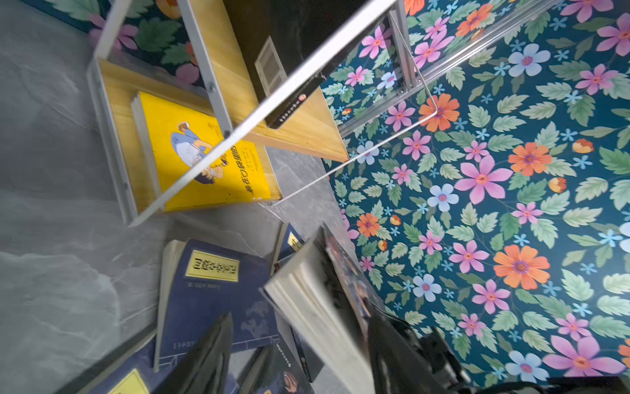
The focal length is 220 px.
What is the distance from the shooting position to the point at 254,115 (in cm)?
14.8

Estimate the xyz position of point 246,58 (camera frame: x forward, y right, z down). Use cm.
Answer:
(21.1, -5.4, -12.7)

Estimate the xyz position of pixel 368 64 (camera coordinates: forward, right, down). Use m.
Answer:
(0.631, 0.189, -0.363)

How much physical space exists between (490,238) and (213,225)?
2.636 feet

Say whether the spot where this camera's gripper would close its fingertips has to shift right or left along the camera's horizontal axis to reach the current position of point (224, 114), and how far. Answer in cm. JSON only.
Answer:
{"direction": "left", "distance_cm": 5.6}

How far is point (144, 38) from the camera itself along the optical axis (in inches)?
14.45

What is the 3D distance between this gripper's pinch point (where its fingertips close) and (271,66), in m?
0.185

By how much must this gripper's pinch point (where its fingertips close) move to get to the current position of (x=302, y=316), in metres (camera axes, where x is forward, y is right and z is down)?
(0.057, 0.001, 0.024)

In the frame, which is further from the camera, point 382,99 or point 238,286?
point 382,99

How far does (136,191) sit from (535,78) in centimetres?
99.2

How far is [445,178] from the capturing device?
74.7cm

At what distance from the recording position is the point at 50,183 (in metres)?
0.225

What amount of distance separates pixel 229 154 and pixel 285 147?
18.9cm

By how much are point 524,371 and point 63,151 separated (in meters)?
1.125

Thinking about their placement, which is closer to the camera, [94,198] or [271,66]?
[271,66]

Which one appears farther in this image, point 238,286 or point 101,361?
point 238,286

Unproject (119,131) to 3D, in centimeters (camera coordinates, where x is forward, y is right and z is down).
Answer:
(26.4, -21.9, -7.7)

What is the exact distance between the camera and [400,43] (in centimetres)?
54.9

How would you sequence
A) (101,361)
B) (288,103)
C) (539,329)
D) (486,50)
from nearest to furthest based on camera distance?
1. (288,103)
2. (101,361)
3. (539,329)
4. (486,50)

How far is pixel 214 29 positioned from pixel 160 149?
15.6 cm

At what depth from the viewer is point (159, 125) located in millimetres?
286

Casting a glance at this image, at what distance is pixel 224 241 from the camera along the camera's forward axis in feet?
1.229

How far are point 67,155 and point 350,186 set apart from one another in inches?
32.26

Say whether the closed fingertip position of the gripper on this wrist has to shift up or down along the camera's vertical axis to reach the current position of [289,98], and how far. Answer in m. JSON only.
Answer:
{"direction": "up", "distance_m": 0.128}

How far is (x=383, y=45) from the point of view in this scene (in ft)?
1.914

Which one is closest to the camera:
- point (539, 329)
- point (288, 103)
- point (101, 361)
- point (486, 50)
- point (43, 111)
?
point (288, 103)

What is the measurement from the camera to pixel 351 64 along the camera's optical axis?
1.993ft
